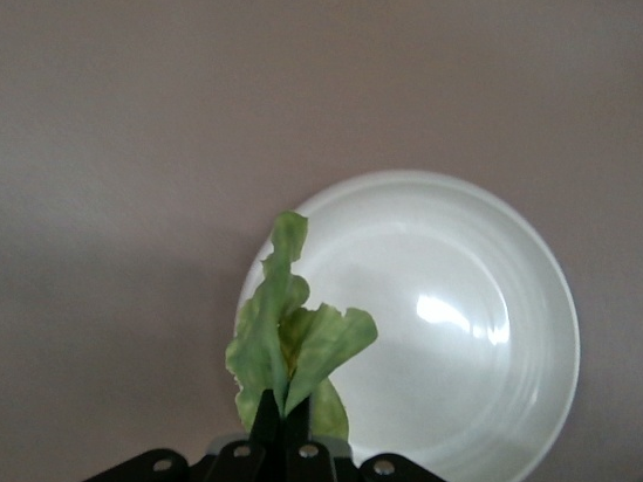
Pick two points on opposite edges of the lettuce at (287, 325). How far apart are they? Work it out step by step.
Real span ≈ 4.6 cm
Edges: (239, 312), (364, 348)
Span in the image = √((364 - 239)² + (348 - 312)²) = 130 px
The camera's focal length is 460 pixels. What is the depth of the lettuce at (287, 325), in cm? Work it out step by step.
Distance from the camera = focal length · real span / span in the image = 460 · 4.6 / 130 = 16.3 cm
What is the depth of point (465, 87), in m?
0.294
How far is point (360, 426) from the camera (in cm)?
27.1
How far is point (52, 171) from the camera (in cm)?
29.1
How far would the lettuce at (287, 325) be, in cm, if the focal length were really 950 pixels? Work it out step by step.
Distance from the camera = focal length · real span / span in the image = 950 · 4.6 / 130 = 33.6 cm
